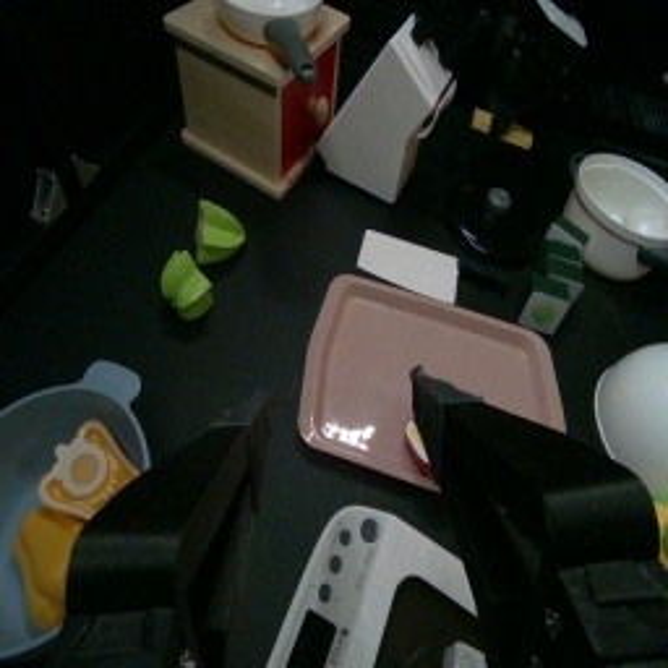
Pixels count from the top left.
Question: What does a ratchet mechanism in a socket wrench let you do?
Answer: It lets you turn a fastener in one direction while swinging the handle back freely without removing the wrench.

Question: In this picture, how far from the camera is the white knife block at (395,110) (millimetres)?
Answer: 425 millimeters

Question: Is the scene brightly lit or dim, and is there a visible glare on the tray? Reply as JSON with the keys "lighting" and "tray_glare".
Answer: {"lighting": "dim", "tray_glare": true}

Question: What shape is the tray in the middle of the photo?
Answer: It is a rectangle with rounded corners.

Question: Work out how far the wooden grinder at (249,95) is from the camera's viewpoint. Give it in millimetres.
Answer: 426 millimeters

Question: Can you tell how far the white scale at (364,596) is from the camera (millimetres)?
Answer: 264 millimeters

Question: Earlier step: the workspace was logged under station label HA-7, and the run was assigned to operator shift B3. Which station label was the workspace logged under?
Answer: The workspace was logged under station label HA-7.

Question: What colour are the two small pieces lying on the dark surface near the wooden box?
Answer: Bright green

